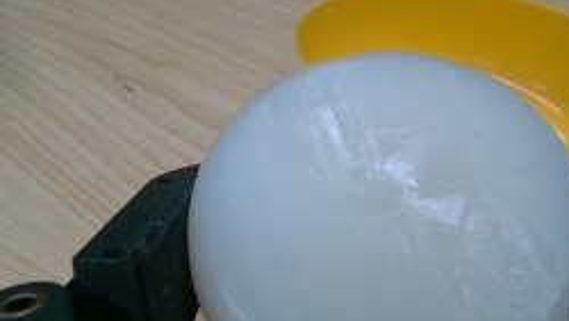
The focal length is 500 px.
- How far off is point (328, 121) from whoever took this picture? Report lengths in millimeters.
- 78 mm
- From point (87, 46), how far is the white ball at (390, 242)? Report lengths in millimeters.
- 263 mm
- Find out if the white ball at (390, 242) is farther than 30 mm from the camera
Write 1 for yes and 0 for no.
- 1
